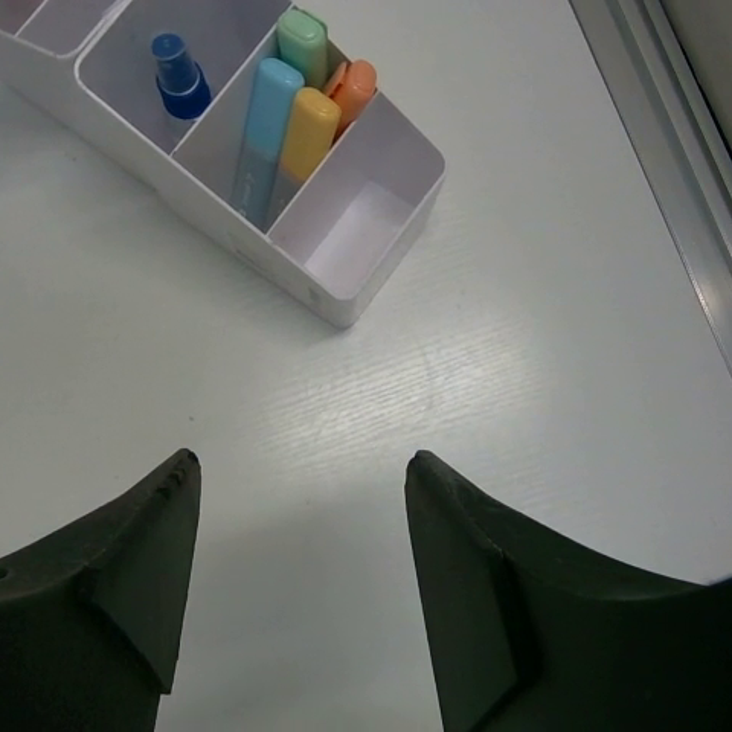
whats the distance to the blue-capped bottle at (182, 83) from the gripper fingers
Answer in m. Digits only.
0.198
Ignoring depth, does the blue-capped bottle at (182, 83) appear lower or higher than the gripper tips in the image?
higher
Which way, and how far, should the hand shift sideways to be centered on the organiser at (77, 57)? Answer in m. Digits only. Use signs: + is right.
-0.094
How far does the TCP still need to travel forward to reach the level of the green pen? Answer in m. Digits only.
0.204
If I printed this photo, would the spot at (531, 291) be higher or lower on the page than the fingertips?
higher
